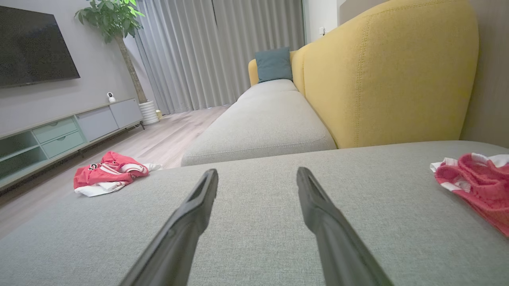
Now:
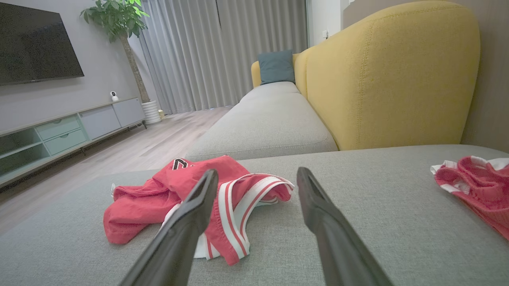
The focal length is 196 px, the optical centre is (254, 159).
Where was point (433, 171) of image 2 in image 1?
[433, 169]
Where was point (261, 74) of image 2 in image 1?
[258, 72]
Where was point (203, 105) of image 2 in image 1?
[201, 104]
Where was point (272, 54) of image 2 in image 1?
[269, 52]
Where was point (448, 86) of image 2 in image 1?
[446, 82]
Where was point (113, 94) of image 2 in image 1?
[110, 95]
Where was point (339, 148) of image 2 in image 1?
[337, 146]
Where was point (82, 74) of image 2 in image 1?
[77, 76]
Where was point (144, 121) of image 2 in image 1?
[141, 122]
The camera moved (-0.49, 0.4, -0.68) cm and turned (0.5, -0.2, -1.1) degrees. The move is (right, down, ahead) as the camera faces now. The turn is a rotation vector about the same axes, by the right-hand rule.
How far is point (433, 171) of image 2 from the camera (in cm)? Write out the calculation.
Same point in image 1: (433, 169)
Lens distortion: too large to triangulate
Estimated depth ≈ 31.1 cm
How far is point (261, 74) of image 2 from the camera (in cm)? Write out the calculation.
Same point in image 1: (258, 72)
Lens distortion: small
Without the rotation = (258, 72) rotated by (-0.5, 0.2, 1.1) degrees = (260, 74)
Disparity in x = 260 - 261 = -1 px, too small to triangulate
Estimated depth ≈ 267.0 cm
